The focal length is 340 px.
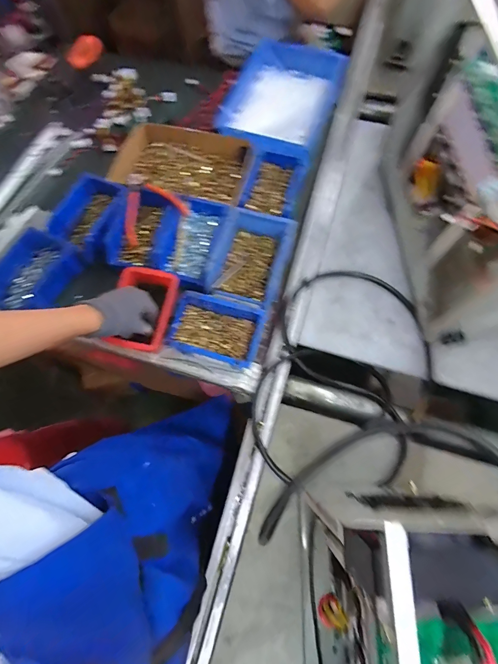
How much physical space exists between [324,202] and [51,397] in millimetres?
1100

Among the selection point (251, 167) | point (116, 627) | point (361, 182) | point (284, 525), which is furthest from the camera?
point (361, 182)

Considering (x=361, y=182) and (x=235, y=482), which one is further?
(x=361, y=182)

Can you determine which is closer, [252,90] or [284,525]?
[284,525]

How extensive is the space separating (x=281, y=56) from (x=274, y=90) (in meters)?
0.086

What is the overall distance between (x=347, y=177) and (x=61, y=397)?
1.147m

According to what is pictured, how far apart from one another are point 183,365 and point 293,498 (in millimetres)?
290

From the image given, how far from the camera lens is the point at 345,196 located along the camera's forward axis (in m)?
0.748

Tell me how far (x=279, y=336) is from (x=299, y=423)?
0.166 metres

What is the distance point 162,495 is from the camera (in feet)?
1.550

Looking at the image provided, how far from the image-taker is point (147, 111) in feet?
2.696

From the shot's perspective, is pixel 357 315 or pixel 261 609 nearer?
pixel 261 609

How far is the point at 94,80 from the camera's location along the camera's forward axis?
852 millimetres

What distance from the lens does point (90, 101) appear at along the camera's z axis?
82.2 centimetres

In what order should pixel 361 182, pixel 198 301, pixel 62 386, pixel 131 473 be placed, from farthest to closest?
pixel 62 386, pixel 361 182, pixel 198 301, pixel 131 473

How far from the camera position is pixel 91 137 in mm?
795

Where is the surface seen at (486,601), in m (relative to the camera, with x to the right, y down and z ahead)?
(0.211, 0.239, 0.300)

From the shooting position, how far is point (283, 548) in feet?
1.730

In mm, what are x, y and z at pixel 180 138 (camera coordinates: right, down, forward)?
(-148, -421, 736)

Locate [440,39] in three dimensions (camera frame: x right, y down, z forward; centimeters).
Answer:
(31.3, -48.0, 55.5)

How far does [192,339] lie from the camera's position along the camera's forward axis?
0.588 meters

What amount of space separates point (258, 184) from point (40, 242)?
0.441 metres

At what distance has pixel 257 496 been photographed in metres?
0.559
